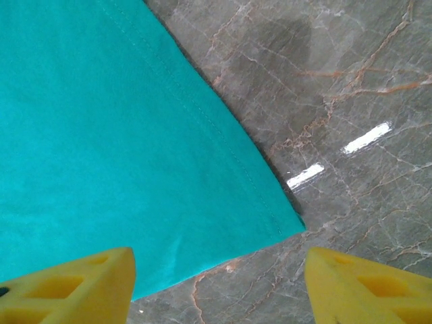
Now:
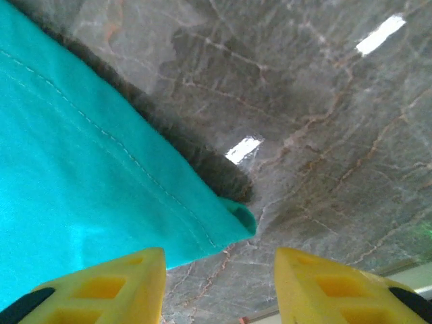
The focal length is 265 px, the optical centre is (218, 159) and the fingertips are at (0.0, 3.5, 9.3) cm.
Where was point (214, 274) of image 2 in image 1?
[260, 301]
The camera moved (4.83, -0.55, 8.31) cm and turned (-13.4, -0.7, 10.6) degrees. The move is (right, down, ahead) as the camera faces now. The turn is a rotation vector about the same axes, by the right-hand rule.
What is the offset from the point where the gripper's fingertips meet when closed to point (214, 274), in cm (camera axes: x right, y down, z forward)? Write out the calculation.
Match in image 1: (260, 301)
Lens distortion: small
Without the rotation = (260, 301) rotated by (13.4, 0.7, -10.6) degrees = (277, 220)
Parallax in x = 277 - 214 = 63 px
Pixels from centre = 277 - 218 = 59 px
Depth = (focal length * move right - pixels from centre * move ahead) / parallax = (265 * 4.83 - 59 * 8.31) / 63 = (1279.95 - 490.29) / 63 = 789.66 / 63 = 12.5 cm
Right of the camera = (x - centre x) * depth / focal length = (214 - 218) * 12.5 / 265 = -0.2 cm
Down from the camera = (y - centre y) * depth / focal length = (274 - 159) * 12.5 / 265 = 5.4 cm
Offset = (right, down, depth) - fingertips = (-0.2, 5.4, 12.5) - (0.0, 3.5, 9.3) = (-0.2, 1.9, 3.2) cm
Between the fingers? no
